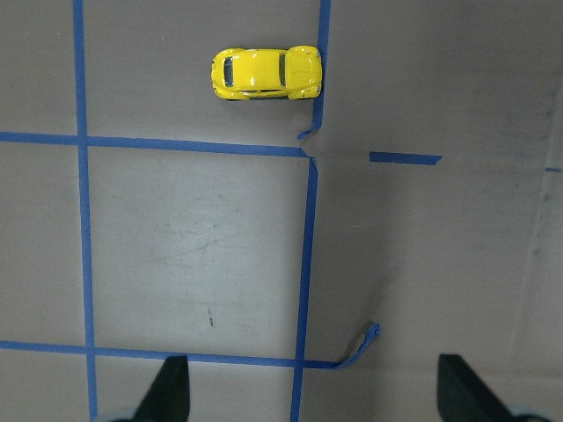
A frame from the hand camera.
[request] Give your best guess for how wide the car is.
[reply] approximately 4.3 cm
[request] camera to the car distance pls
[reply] approximately 37.4 cm
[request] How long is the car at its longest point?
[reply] approximately 10.5 cm
